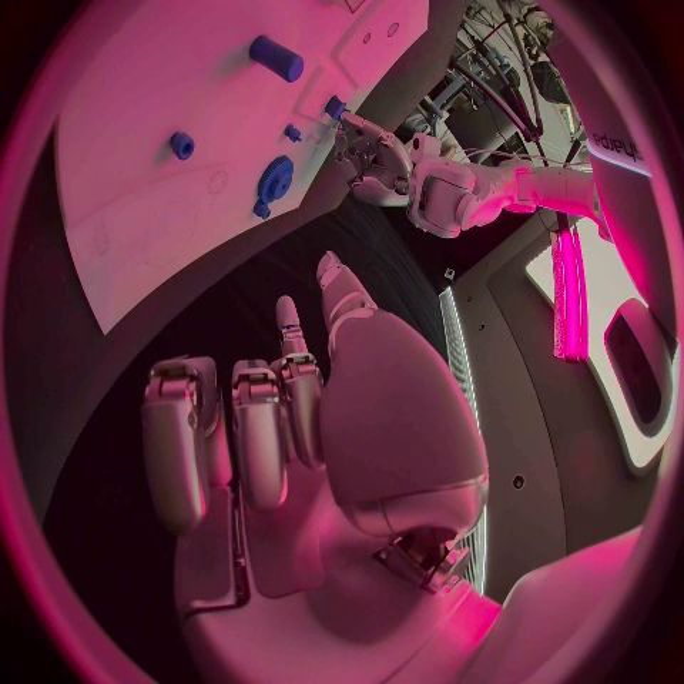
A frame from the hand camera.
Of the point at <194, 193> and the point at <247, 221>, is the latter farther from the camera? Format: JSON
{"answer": true}
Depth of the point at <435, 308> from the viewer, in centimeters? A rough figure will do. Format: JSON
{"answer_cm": 225}
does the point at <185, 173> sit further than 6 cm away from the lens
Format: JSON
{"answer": true}
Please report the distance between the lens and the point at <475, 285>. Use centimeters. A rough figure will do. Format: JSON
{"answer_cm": 201}
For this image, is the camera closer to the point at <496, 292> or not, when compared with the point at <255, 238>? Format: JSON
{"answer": false}
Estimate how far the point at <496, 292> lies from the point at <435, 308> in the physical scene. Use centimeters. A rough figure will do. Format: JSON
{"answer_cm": 78}
